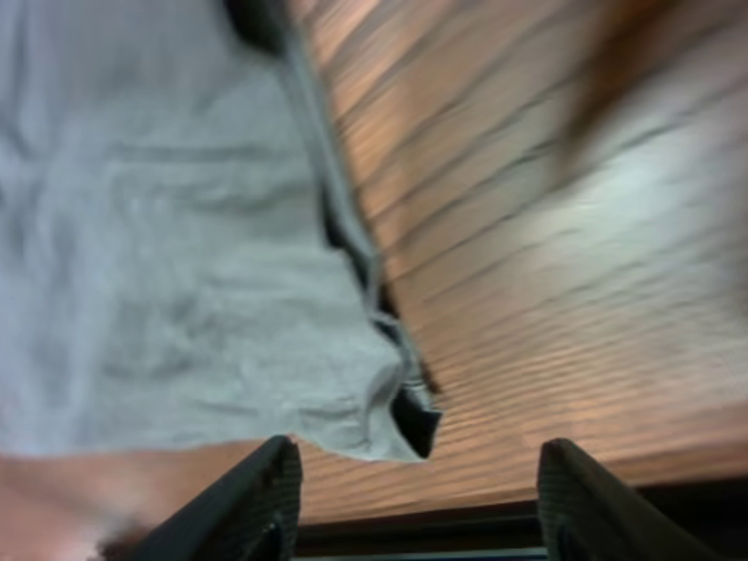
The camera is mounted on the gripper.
left/right shift for the grey cloth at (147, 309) - left 10 cm
the grey cloth axial distance ahead of gripper - 9 cm
